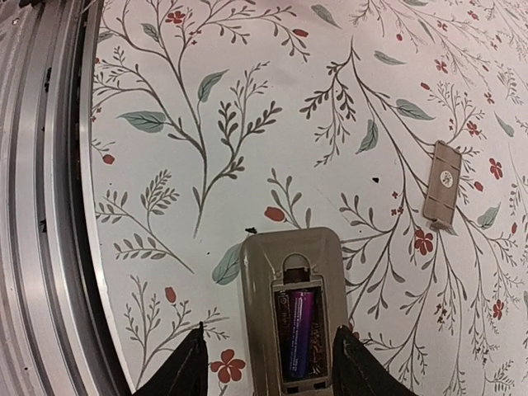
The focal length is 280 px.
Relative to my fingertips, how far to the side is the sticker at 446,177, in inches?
5 right
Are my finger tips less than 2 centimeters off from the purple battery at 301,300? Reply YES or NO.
NO
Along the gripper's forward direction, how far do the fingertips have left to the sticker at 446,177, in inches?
3
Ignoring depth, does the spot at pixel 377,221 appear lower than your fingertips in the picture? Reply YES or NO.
NO
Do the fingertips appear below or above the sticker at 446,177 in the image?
below
